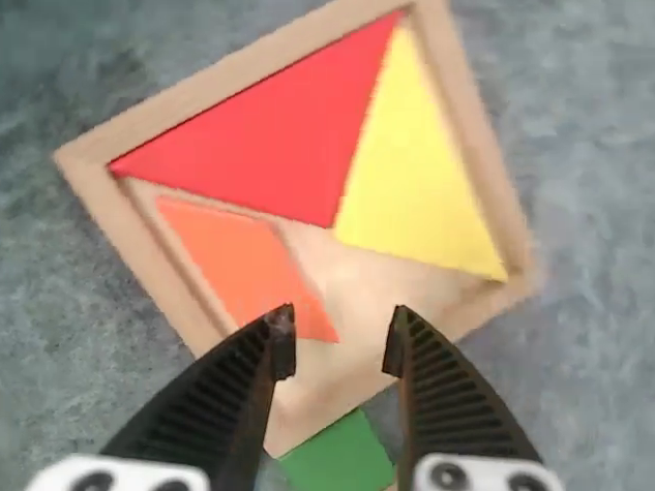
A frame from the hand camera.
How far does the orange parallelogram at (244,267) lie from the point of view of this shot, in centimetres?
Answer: Close to 15.0 cm.
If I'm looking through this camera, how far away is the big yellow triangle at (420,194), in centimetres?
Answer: Around 16.1 cm.
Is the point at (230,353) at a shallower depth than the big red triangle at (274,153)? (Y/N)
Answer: Y
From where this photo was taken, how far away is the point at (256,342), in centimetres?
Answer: Roughly 10.9 cm.
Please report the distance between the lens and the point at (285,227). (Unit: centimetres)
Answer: Somewhere near 15.5 cm.
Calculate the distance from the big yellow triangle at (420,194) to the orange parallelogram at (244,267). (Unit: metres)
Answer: Just about 0.064 m.
